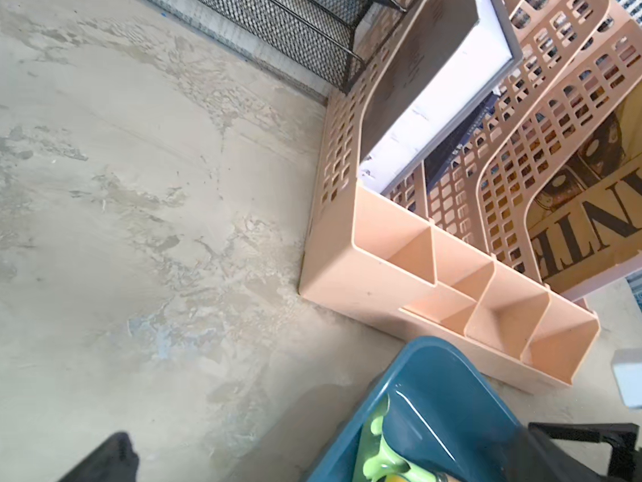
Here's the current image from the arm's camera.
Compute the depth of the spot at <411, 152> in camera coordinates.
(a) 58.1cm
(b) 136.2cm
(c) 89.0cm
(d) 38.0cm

d

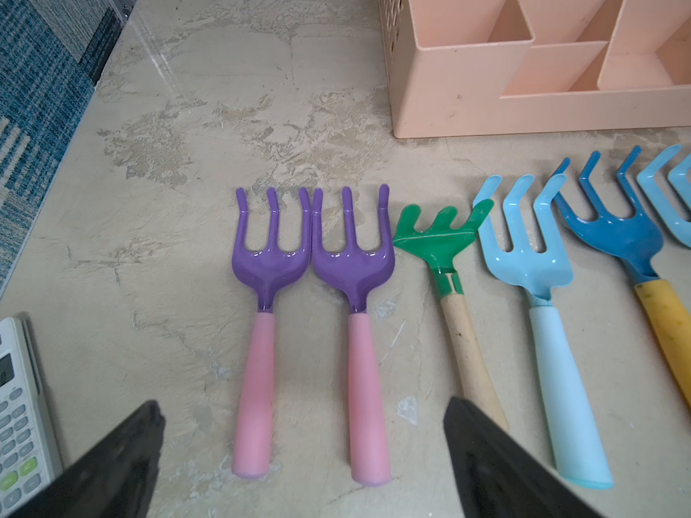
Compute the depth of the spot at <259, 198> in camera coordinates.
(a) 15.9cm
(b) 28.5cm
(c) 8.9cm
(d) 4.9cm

b

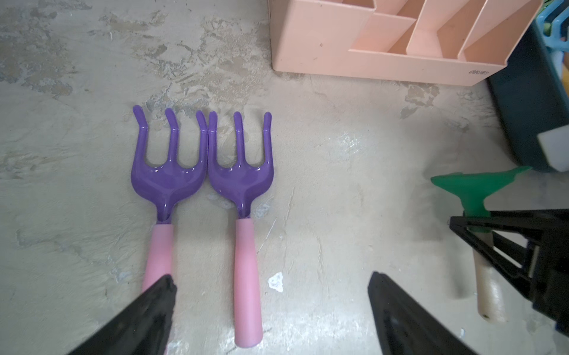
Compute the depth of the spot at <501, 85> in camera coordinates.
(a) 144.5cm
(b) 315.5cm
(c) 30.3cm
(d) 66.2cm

c

